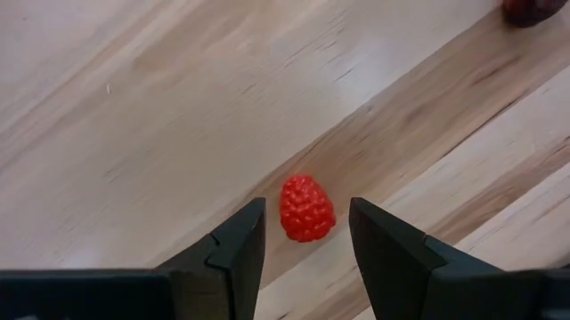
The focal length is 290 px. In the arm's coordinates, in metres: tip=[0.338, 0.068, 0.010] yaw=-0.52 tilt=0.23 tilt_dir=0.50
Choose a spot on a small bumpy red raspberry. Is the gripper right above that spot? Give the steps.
Small bumpy red raspberry: pixel (305, 204)
Spot straight below the gripper: (309, 206)
Error right in the image ≈ -0.002 m
Error up in the image ≈ 0.001 m
Image right, in the arm's axes = (cos(yaw), sin(yaw)) = (cos(-0.52), sin(-0.52)) = (0.868, -0.497)
Image up, in the arm's axes = (-sin(yaw), cos(yaw)) = (0.497, 0.868)
Move = error right × image right + error up × image up = -0.002 × (0.868, -0.497) + 0.001 × (0.497, 0.868) = (-0.001, 0.002) m
Target = tip + move = (0.338, 0.068) + (-0.001, 0.002) = (0.337, 0.070) m
Length of the move = √((-0.001)² + 0.002²) = 0.002 m
Lined up (within 0.02 m)? 0.002 < 0.02, so yes
